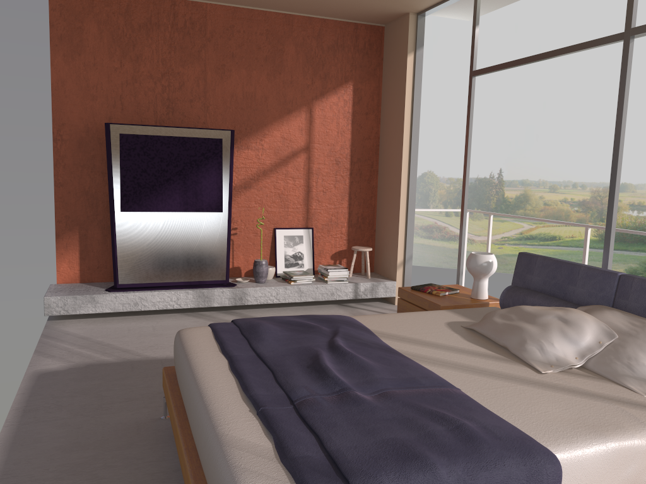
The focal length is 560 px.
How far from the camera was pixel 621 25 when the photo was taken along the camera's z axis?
19930mm

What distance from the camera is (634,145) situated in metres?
20.2

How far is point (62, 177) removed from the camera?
546cm

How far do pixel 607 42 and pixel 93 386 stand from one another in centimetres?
412

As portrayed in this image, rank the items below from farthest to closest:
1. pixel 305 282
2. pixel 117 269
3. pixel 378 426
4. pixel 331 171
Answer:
pixel 331 171 > pixel 305 282 > pixel 117 269 > pixel 378 426

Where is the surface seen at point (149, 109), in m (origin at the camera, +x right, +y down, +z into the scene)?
(-1.76, -1.34, 5.66)

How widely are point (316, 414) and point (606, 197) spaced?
21540mm

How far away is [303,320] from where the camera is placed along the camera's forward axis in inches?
130

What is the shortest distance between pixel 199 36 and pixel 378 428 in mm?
4923

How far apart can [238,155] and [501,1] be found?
306 centimetres

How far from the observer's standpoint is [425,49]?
22.2 metres

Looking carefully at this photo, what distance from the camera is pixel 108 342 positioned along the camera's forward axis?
4.65 meters

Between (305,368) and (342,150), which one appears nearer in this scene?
(305,368)

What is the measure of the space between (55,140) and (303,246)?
2.75m

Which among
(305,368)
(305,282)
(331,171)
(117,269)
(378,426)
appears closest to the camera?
(378,426)

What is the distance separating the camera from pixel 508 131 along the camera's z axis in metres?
21.5

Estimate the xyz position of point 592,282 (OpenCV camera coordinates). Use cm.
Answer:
(158, 24, 328)

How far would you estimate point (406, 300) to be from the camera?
4.41 metres

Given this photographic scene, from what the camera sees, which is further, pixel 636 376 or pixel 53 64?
pixel 53 64

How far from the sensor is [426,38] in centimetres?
2215

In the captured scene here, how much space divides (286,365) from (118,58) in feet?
13.9

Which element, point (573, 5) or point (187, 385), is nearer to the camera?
point (187, 385)

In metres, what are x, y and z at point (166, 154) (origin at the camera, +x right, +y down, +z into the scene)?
(-1.51, -0.85, 5.38)
